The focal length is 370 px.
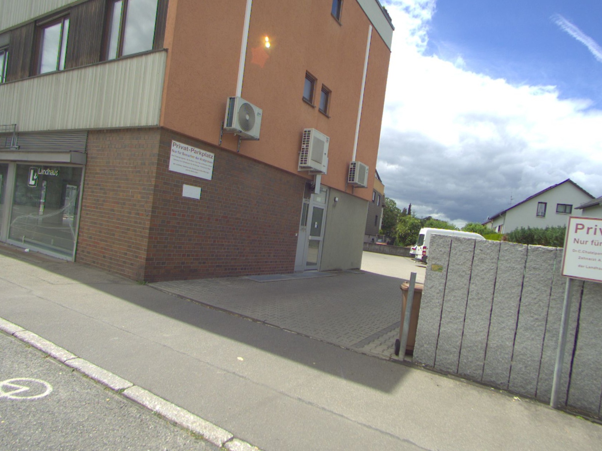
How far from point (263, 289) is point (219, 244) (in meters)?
1.55

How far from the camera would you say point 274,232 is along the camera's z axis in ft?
35.3

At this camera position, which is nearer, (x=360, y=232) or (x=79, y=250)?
(x=79, y=250)

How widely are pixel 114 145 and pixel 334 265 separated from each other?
881 centimetres

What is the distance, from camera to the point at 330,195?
13471mm

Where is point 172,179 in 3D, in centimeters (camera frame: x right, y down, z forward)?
(-263, -91, 760)

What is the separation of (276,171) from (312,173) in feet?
5.07

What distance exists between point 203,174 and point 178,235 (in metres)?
1.45

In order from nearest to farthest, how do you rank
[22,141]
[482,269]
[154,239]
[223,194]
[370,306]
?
[482,269]
[154,239]
[370,306]
[223,194]
[22,141]

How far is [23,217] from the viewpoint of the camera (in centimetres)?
1037

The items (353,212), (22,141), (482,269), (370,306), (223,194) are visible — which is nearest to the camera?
(482,269)

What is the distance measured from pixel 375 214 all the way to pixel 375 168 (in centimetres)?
4035

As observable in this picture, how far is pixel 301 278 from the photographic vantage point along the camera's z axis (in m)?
11.1

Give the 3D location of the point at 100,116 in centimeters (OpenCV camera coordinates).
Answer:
(-440, -230, 820)

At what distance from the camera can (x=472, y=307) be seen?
4341 mm

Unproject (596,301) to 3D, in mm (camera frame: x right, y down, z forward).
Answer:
(2992, 740, 3754)

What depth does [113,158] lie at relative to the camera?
26.5 feet

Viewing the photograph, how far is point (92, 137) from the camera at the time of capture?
859 cm

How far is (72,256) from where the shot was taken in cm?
876

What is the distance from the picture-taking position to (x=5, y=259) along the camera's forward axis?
26.9ft

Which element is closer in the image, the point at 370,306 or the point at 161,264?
the point at 161,264

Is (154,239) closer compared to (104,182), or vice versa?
(154,239)

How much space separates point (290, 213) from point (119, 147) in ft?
16.7
